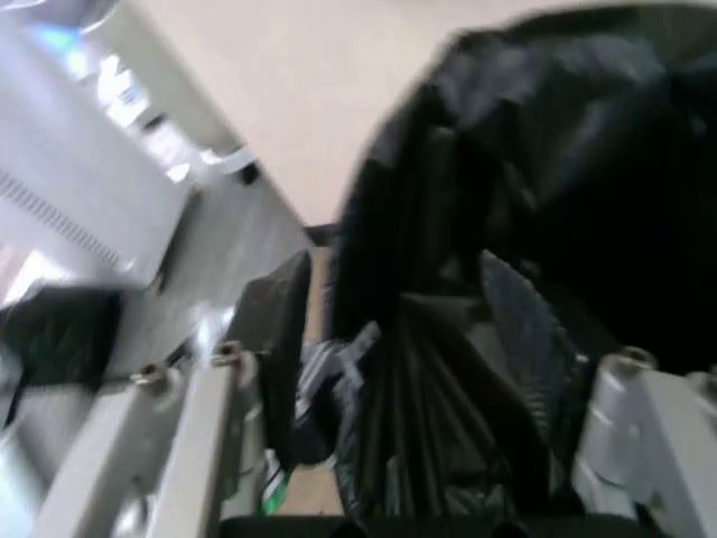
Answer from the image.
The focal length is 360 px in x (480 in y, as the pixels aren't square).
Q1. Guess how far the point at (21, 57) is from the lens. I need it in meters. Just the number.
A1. 0.898

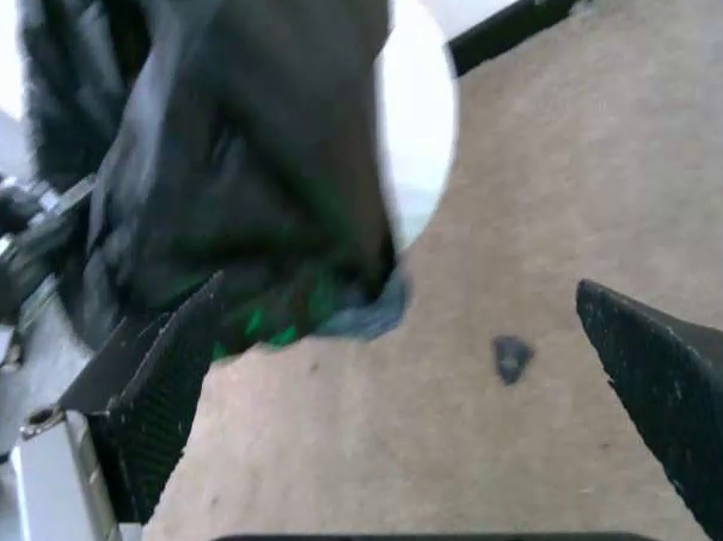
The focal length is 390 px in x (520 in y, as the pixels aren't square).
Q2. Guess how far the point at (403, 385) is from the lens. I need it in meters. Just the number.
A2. 0.508

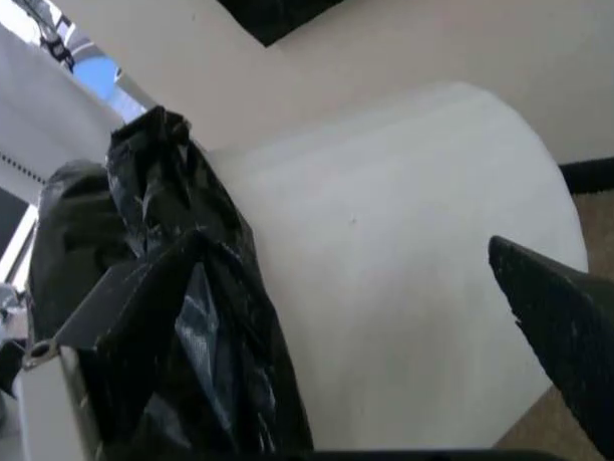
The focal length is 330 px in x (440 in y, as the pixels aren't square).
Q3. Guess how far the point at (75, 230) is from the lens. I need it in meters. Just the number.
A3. 0.138

